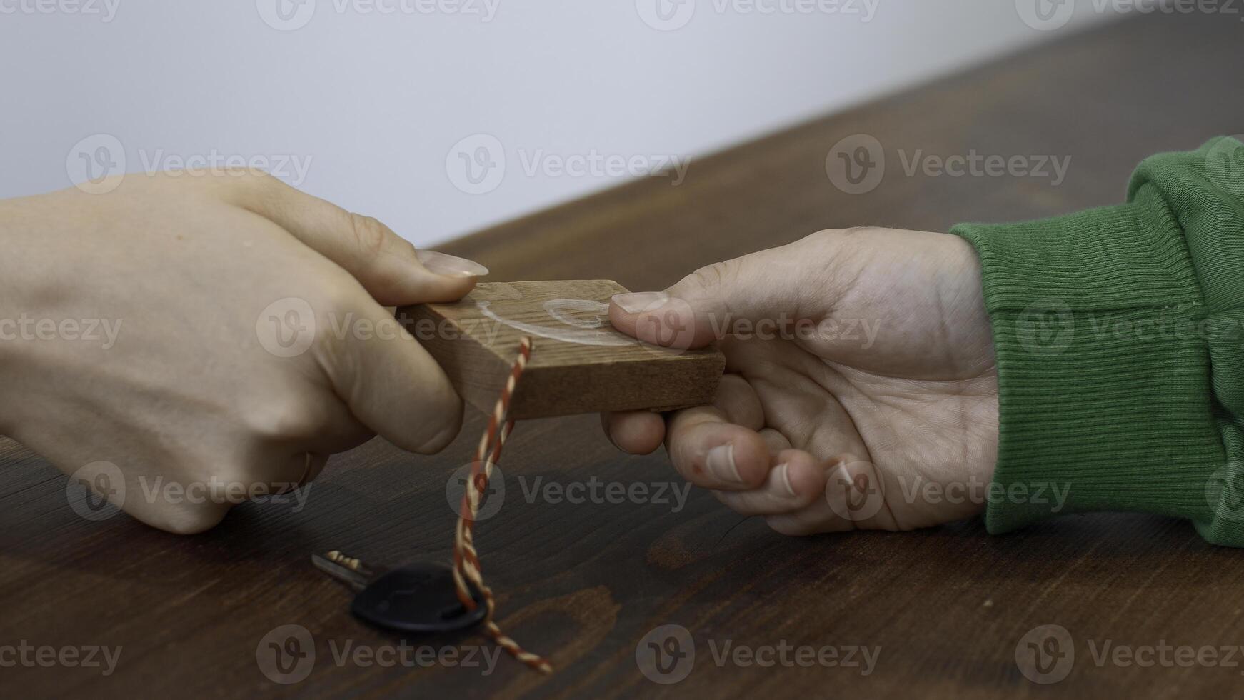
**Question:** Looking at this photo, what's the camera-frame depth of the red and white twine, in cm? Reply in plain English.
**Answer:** 44.3 cm, roughly.

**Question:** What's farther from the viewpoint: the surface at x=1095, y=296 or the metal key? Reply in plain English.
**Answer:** The surface at x=1095, y=296 is farther.

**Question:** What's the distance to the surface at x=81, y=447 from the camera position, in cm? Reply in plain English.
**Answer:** It's about 47.5 cm away.

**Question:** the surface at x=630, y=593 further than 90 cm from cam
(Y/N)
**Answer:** N

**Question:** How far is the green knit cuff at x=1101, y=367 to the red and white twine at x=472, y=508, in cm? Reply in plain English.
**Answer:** ~22.1 cm

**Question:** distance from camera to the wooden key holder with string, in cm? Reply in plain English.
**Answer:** It's 45.6 cm away.

